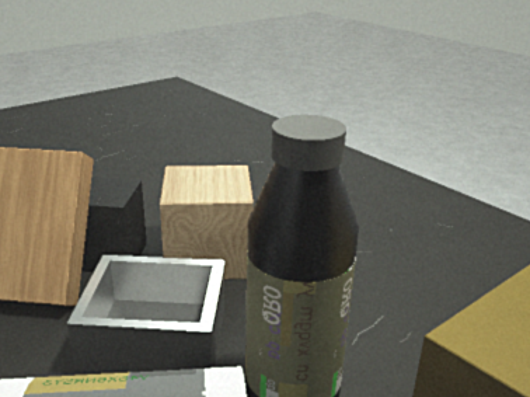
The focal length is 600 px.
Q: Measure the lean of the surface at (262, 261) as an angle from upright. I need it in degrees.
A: 0 deg
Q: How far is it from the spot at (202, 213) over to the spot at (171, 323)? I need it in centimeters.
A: 9 cm
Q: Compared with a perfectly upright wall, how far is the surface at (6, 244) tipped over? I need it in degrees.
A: 35 deg
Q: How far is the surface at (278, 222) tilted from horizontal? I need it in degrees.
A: 68 deg
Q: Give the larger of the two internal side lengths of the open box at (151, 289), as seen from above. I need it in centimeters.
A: 6 cm
